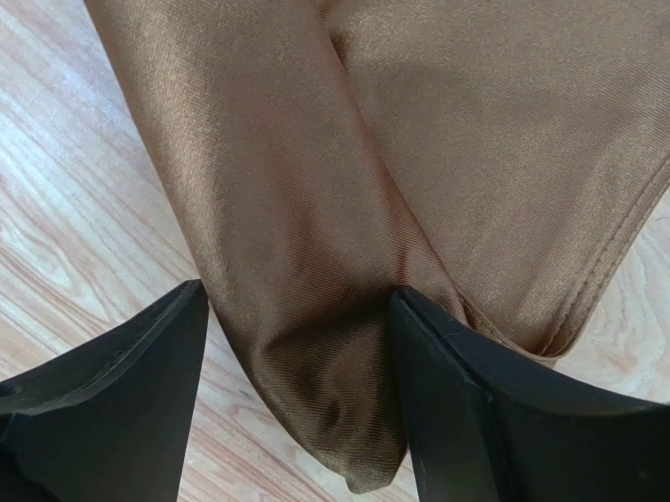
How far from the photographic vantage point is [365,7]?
134mm

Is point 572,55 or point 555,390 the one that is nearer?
point 555,390

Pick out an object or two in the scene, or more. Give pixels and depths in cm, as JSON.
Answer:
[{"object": "napkin", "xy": [474, 100], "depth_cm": 14.3}]

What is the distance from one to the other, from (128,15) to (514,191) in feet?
0.363

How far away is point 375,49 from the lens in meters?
0.137

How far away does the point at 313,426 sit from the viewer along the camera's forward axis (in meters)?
0.139

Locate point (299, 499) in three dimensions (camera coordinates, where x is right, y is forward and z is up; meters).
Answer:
(-0.013, 0.184, -0.086)

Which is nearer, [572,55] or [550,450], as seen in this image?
[550,450]

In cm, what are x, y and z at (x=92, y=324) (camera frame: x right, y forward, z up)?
(-7.5, 15.7, -2.2)

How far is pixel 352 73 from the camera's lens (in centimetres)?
13.9

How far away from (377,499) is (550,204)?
11.4 centimetres

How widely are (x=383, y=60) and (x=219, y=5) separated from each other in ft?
0.147

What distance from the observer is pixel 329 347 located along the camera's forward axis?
13.9cm

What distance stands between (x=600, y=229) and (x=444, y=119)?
5.8cm

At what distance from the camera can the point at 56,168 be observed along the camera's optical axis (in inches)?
5.56

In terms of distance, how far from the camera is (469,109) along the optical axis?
14.4 cm

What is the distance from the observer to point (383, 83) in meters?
0.140

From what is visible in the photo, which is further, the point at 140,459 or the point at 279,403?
the point at 279,403
